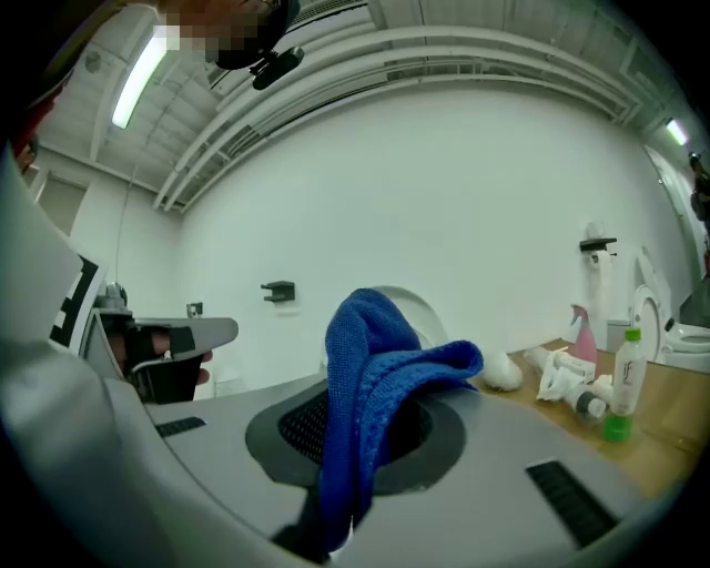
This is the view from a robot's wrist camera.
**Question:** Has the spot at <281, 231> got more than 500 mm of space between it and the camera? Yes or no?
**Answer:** yes

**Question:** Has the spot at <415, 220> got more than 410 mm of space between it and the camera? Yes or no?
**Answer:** yes

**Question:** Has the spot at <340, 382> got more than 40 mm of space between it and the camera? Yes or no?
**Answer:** yes

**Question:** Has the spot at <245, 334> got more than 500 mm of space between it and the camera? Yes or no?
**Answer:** yes

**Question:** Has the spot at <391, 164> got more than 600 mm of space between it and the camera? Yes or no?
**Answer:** yes

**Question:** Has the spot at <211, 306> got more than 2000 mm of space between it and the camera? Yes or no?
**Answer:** no

